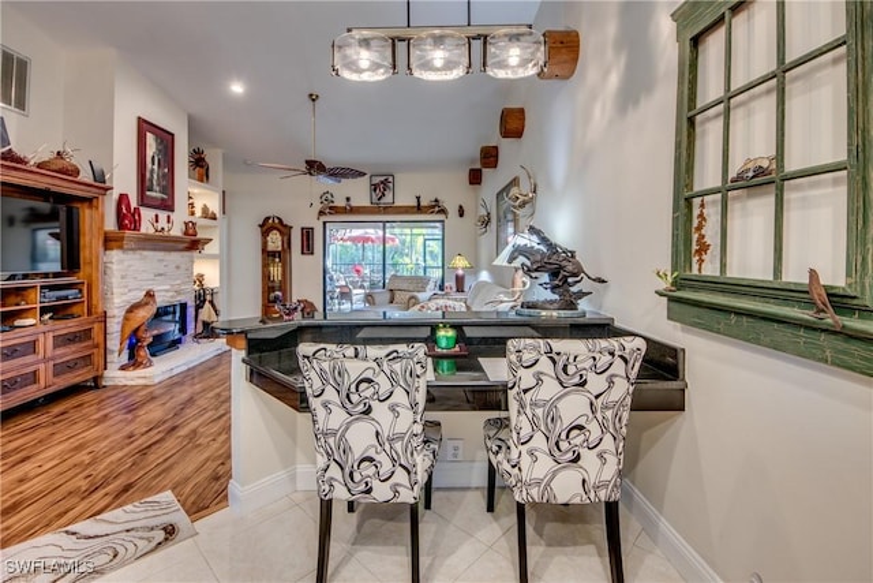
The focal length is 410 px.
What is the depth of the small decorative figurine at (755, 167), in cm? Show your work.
Edge pixels: (732, 176), (775, 169)
True size ≈ 13.3 cm
Size in the image = sqrt((775 - 732)^2 + (176 - 169)^2) = 44 px
Depth = focal length * true size / size in the image = 410 * 13.3 / 44 = 123.9 cm
